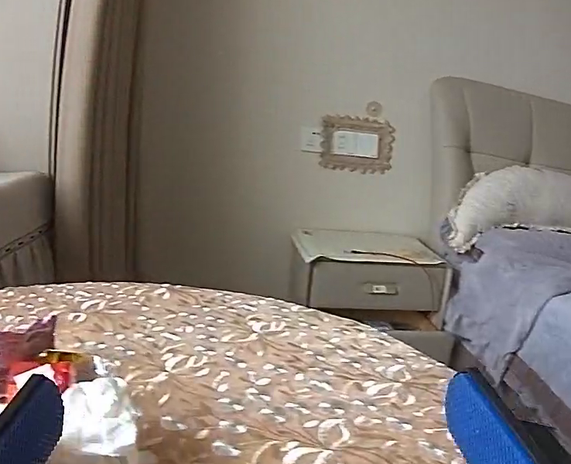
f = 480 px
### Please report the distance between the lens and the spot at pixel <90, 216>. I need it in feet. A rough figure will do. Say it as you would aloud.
Four feet.

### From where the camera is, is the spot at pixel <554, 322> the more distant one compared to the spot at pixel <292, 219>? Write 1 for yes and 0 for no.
0

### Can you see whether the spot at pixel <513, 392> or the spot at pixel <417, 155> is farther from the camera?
The spot at pixel <417, 155>.

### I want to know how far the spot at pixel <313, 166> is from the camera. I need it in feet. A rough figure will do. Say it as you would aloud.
Six feet.

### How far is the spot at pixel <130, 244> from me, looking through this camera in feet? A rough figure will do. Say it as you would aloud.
Five feet.

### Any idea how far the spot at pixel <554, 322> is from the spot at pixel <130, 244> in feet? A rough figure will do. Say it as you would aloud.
Four feet.

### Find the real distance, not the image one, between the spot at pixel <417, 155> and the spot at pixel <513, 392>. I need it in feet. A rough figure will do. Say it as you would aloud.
Three feet.

